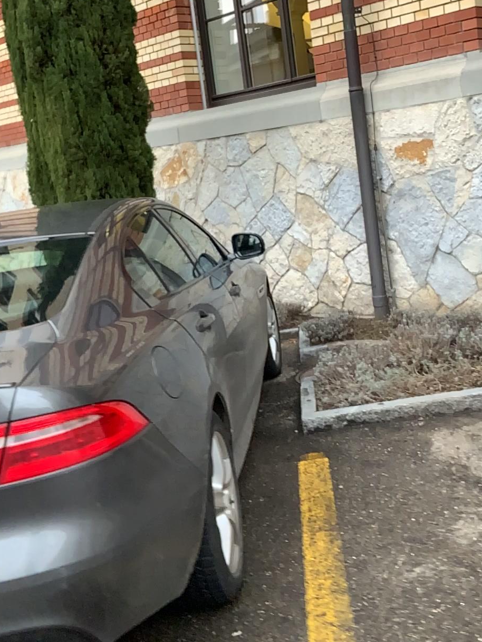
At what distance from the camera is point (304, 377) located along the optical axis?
15.8 ft

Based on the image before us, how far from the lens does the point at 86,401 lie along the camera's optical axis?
2.41m

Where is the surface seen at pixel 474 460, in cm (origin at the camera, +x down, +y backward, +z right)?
(61, -371, 102)

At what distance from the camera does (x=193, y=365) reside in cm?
277

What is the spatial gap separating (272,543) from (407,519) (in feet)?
1.70

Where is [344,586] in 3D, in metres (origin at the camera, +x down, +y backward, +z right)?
(0.87, -2.86, 0.34)

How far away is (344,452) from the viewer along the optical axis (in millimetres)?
4116

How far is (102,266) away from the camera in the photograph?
9.37 feet

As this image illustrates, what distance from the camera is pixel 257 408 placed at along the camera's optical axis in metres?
4.87

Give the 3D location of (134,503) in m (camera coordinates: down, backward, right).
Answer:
(0.48, -2.28, -0.28)

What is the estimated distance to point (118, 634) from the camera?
260cm

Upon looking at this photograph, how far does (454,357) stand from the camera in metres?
4.76

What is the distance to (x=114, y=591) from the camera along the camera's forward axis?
2.28 metres
